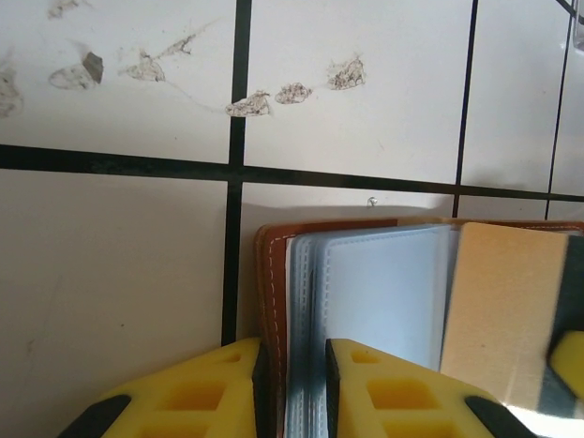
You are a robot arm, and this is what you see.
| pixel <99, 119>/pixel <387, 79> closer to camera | Pixel <99, 119> |
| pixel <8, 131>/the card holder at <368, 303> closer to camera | Pixel <8, 131> |
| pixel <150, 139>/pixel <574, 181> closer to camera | Pixel <150, 139> |
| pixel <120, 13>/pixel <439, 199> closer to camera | Pixel <120, 13> |
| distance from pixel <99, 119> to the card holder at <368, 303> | 3 inches |
